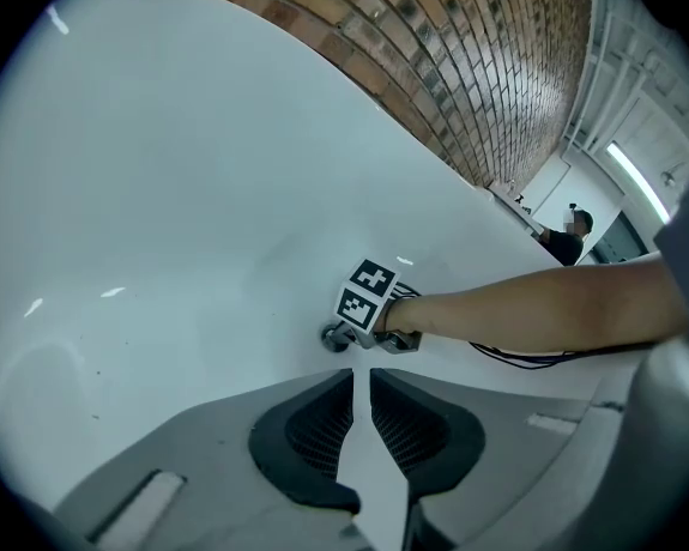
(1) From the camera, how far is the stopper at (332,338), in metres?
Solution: Depth: 0.371 metres.
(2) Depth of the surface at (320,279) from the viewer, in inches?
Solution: Depth: 16.4 inches.
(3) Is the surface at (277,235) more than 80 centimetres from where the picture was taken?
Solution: no
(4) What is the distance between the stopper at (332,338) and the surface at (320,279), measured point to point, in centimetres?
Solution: About 13.5 centimetres apart.
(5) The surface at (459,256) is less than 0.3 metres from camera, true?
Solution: no
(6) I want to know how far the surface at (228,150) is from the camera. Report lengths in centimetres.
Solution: The depth is 20.8 centimetres.
